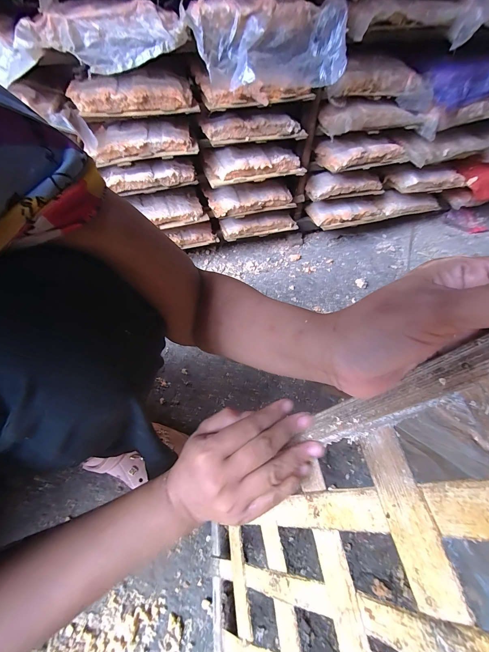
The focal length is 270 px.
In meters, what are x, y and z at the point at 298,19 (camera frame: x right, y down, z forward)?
(0.097, -0.545, 0.510)

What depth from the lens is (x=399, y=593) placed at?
0.398m

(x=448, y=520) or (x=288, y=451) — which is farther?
(x=288, y=451)

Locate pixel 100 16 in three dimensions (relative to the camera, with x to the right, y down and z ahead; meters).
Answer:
(-0.225, -0.484, 0.452)

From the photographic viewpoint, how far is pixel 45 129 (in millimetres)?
178

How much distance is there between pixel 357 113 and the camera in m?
0.657

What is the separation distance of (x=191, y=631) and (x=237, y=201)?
33.81 inches

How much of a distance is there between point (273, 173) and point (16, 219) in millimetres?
671

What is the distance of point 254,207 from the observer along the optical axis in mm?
773

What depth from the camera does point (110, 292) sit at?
210 mm

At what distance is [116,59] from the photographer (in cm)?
46.9

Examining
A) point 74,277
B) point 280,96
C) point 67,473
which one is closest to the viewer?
point 74,277

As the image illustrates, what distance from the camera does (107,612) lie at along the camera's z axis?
375 mm

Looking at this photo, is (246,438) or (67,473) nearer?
(246,438)

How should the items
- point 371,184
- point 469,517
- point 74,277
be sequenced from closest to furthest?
point 469,517 < point 74,277 < point 371,184

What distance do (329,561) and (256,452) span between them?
103 millimetres

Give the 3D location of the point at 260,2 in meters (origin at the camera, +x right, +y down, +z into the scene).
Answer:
(0.028, -0.547, 0.487)

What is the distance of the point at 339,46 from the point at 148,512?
0.752 metres

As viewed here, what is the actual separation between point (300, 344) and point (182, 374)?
0.477m

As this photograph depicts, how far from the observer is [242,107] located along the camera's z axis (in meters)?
0.613

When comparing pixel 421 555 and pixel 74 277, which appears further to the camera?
pixel 74 277

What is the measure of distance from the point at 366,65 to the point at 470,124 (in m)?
0.305

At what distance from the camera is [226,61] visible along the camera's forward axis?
510 millimetres
